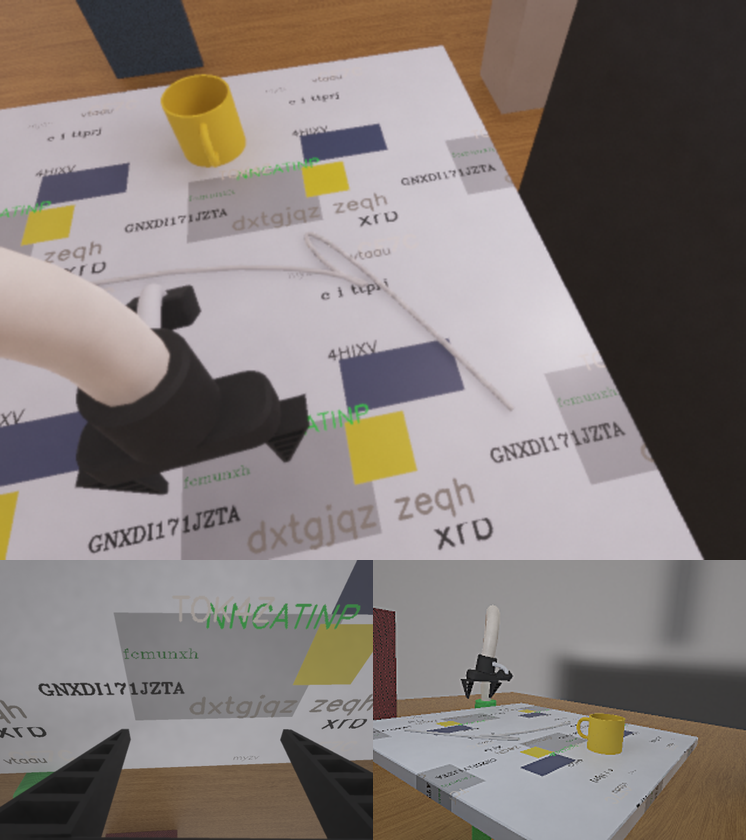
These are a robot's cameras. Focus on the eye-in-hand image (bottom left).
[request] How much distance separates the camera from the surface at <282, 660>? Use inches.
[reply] 6.4 inches
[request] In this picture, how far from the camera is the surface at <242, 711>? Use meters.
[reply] 0.200 meters
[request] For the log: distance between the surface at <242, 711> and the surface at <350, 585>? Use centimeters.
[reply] 12.3 centimeters
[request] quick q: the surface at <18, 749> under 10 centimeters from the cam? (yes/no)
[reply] No
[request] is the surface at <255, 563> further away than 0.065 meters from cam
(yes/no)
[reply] Yes
